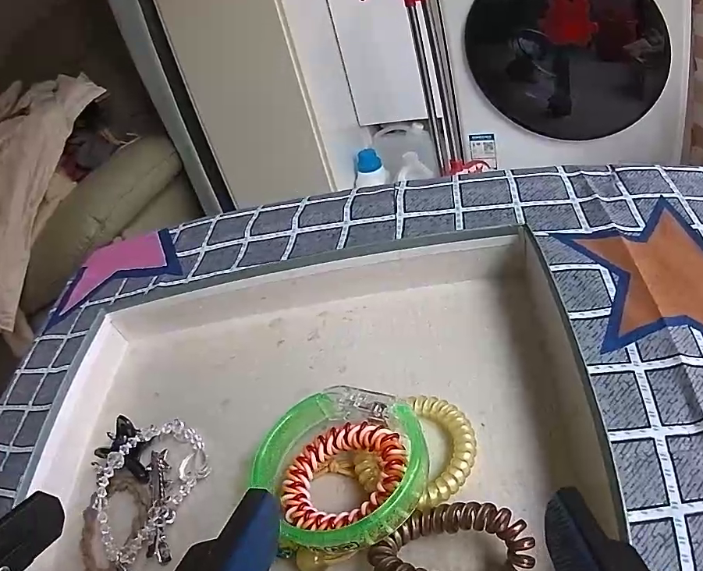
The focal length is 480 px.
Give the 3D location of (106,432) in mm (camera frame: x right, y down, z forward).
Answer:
(-159, 85, 267)

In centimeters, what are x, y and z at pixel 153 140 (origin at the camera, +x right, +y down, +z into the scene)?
(-48.3, -36.6, 106.7)

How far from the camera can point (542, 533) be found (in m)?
0.156

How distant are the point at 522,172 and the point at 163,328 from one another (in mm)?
294

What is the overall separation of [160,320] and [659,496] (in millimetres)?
312

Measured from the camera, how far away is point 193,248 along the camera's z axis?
0.410 metres

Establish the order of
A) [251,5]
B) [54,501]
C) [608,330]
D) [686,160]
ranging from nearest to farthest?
[54,501] → [608,330] → [251,5] → [686,160]

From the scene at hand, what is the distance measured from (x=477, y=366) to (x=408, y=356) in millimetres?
37

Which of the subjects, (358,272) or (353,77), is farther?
(353,77)

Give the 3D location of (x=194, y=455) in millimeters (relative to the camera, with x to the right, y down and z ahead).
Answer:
(-85, 86, 232)

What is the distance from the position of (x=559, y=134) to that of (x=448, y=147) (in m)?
0.288

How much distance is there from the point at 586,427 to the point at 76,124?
1.234 meters

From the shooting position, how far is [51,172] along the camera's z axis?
36.70 inches

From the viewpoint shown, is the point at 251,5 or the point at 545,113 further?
the point at 545,113

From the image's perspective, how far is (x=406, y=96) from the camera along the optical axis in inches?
47.06

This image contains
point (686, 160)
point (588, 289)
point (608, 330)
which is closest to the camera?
point (608, 330)

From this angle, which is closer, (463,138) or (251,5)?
(251,5)

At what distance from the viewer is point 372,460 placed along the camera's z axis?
7.37 inches

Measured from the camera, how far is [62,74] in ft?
3.633

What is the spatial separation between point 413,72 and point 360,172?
11.66 inches

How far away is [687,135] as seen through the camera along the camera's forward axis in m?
1.027

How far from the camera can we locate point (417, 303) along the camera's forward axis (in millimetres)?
276

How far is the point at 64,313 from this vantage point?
1.354 feet
